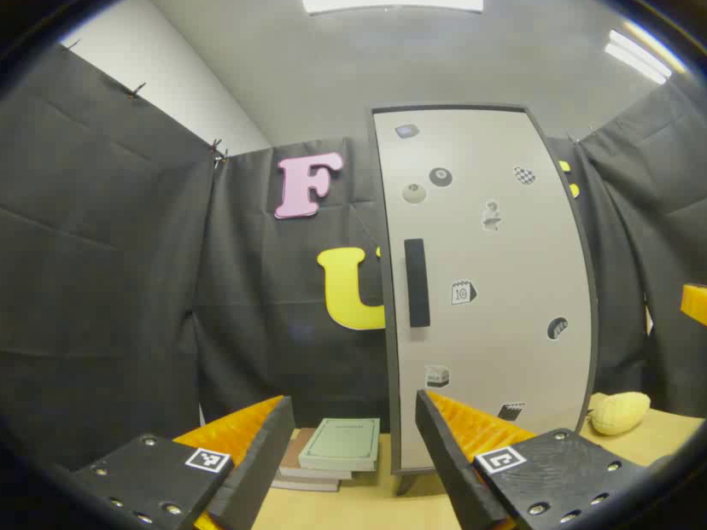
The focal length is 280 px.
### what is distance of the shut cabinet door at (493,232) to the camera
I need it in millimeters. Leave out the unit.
415

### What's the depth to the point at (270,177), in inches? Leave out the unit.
46.0

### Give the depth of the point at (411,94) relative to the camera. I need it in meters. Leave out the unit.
1.999

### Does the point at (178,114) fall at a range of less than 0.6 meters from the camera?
No

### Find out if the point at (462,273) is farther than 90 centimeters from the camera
No

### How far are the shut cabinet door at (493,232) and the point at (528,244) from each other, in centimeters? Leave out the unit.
6.8

